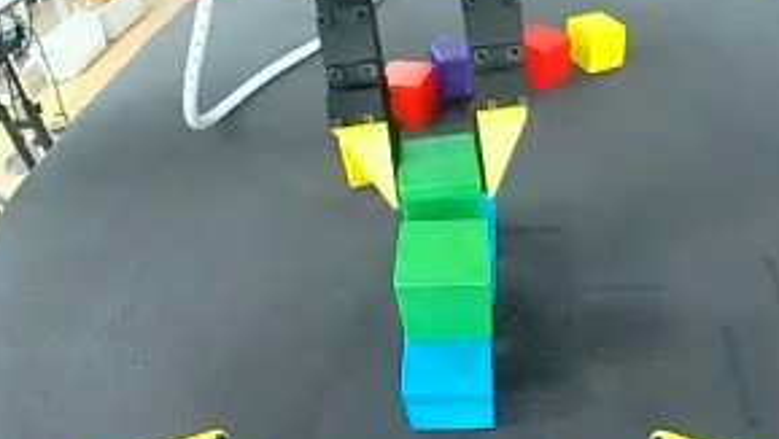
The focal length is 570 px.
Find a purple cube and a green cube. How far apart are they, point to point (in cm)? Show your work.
Purple cube: pixel (451, 57), depth ≈ 33.9 cm
Green cube: pixel (446, 289), depth ≈ 17.5 cm
Difference in the image plane ≈ 12.8 cm
Depth difference = 33.9 - 17.5 = 16.4 cm
Straight-line distance = sqrt(difference in the image plane^2 + depth difference^2) = sqrt(12.8^2 + 16.4^2) = 20.8 cm
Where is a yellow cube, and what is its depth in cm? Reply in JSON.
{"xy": [599, 33], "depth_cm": 35.4}
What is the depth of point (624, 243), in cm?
25.9
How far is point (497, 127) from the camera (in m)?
0.203
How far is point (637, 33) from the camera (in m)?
0.414
